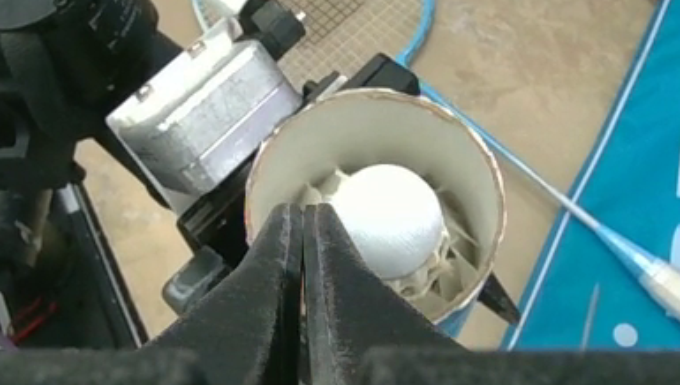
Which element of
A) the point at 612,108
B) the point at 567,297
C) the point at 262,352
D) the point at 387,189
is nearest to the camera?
the point at 262,352

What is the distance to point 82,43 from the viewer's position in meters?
0.261

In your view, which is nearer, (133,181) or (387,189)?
(387,189)

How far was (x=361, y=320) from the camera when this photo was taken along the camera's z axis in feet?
0.291

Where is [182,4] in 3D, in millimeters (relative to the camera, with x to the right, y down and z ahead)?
(-149, -178, 711)

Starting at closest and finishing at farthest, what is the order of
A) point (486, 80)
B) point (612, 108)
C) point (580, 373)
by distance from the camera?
point (580, 373)
point (612, 108)
point (486, 80)

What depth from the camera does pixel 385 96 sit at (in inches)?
8.16

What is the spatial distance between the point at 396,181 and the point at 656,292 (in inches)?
16.21

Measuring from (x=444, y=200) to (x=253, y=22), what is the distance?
0.248 ft

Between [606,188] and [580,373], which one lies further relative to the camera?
[606,188]

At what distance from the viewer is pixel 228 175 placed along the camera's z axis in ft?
0.750

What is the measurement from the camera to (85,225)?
62.2 cm

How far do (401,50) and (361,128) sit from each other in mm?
459

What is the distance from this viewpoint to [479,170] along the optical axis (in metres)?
0.209

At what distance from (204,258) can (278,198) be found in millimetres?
57

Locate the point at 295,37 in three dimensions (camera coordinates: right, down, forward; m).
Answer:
(-0.013, -0.045, 0.223)

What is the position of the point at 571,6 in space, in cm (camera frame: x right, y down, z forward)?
(20.1, -16.2, 66.4)

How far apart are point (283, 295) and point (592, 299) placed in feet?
1.638

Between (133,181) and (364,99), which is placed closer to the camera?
(364,99)

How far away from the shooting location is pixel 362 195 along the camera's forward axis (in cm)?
19.3

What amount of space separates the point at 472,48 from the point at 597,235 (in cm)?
19.4

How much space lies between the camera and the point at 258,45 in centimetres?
21.3

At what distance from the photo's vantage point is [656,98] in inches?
23.21
